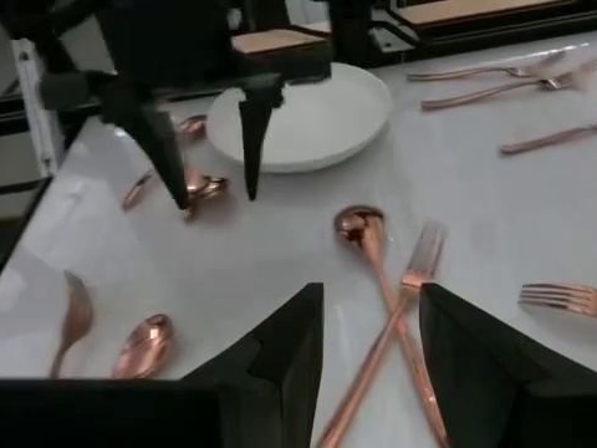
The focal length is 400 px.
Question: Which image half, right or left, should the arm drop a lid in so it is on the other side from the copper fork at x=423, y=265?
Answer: left

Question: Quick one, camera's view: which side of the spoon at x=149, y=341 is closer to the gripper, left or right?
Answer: right

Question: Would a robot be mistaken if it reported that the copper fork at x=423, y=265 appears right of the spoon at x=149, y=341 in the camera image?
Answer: no

